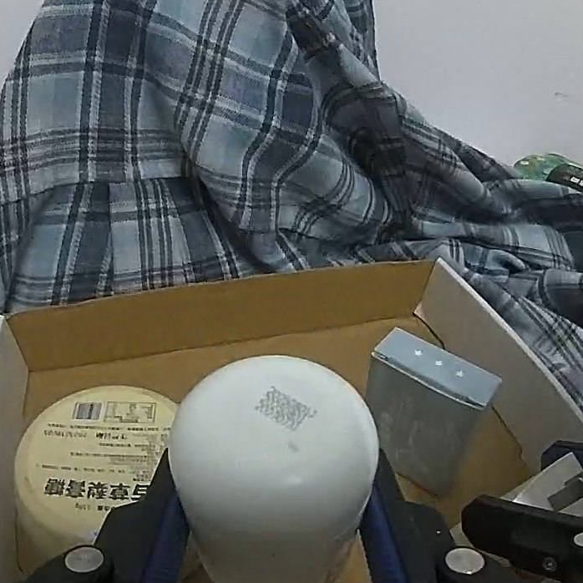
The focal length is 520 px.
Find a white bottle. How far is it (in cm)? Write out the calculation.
Location: (272, 446)
Endpoints: (168, 455), (365, 505)
Apparent size = sqrt((365 - 168)^2 + (505 - 455)^2) = 203 px
Physical size: about 4.1 cm
Depth = focal length * physical size / apparent size = 520 * 4.1 / 203 = 10.5 cm
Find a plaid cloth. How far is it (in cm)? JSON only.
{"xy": [193, 119], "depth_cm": 22.4}
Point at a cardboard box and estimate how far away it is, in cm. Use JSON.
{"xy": [160, 341], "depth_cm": 26.4}
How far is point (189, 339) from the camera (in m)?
0.268
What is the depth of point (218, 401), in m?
0.106
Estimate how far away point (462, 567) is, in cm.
7.4
